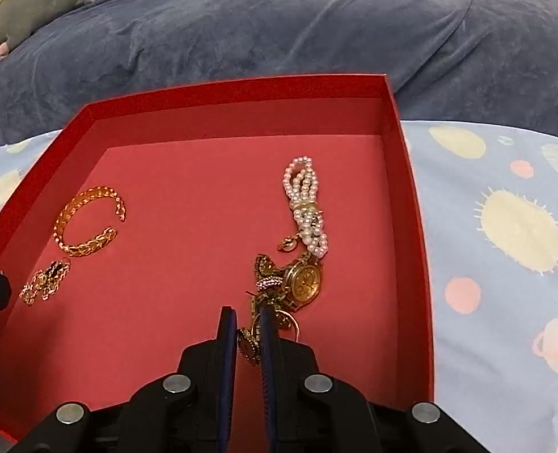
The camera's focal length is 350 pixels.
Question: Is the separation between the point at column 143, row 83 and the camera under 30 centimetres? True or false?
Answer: false

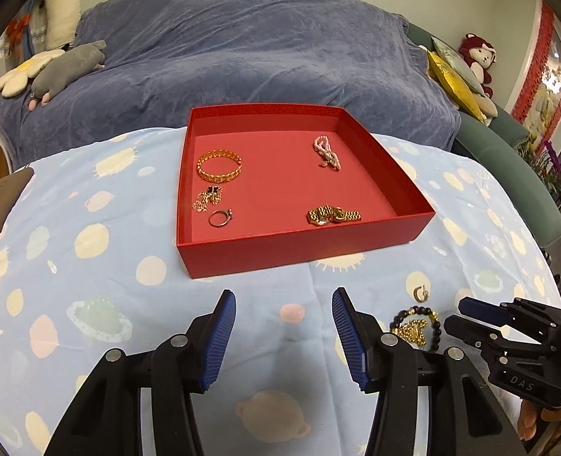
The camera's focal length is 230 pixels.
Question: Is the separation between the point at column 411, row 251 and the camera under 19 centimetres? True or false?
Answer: false

